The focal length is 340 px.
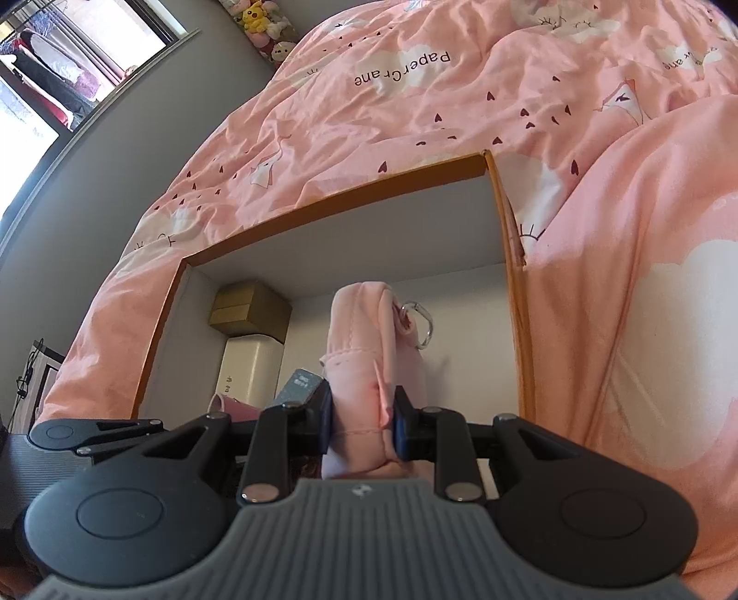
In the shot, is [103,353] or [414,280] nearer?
[414,280]

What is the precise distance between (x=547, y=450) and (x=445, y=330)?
0.663ft

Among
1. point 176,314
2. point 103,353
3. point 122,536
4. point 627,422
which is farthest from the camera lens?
point 103,353

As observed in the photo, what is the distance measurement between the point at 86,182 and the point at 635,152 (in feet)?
5.618

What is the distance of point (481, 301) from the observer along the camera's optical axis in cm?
26.5

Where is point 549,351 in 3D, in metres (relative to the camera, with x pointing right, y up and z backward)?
(0.130, -0.029, -0.217)

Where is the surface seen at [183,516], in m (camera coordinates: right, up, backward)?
(-0.030, -0.034, -0.044)

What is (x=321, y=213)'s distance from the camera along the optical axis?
241mm

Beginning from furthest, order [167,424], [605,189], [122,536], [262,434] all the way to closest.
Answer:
[167,424], [605,189], [262,434], [122,536]

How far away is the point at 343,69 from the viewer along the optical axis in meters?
0.512

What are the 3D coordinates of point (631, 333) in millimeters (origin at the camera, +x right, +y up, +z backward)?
(153, -13, -153)

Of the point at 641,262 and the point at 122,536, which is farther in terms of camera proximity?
the point at 641,262

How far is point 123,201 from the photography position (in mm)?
1223

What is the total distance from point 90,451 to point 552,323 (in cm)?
29.9

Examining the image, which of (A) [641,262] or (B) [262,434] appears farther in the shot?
(A) [641,262]

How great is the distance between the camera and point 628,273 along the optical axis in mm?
169

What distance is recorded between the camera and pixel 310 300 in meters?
0.357

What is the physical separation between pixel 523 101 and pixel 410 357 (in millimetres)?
342

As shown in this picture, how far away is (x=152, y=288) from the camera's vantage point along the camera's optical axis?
0.423 m

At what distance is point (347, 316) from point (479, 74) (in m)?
0.464

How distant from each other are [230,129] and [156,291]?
0.432 m

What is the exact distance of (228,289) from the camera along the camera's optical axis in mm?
341

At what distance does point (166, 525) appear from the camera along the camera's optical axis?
41mm
